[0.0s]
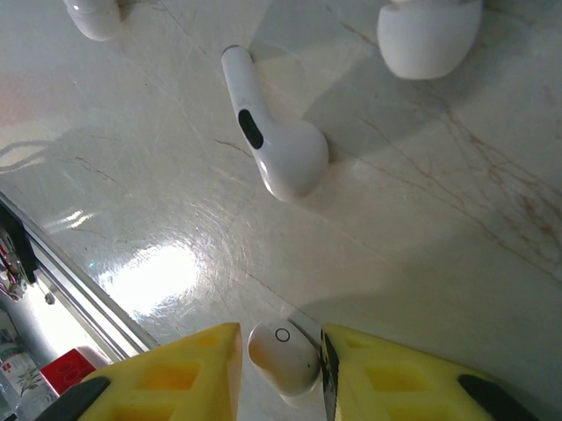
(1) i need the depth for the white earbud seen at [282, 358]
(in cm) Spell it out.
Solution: Nine centimetres
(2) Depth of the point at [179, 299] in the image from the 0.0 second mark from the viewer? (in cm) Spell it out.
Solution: Fourteen centimetres
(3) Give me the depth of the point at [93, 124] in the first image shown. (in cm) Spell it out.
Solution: Thirteen centimetres
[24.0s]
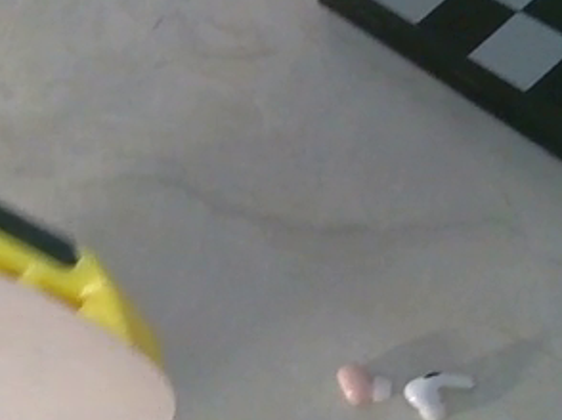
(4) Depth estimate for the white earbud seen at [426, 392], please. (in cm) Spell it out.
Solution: Thirty-six centimetres
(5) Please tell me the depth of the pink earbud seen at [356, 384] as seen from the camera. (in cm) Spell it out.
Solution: Thirty-seven centimetres
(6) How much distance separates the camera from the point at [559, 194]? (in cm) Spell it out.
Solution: Forty-one centimetres
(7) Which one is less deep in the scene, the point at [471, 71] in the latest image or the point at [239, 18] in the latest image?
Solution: The point at [471, 71] in the latest image
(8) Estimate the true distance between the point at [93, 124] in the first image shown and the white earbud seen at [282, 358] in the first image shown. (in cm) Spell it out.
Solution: Eleven centimetres
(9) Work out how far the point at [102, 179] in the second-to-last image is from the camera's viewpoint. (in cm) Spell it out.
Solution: Fourteen centimetres
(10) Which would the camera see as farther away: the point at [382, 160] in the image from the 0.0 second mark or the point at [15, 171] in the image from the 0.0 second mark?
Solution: The point at [15, 171] in the image from the 0.0 second mark
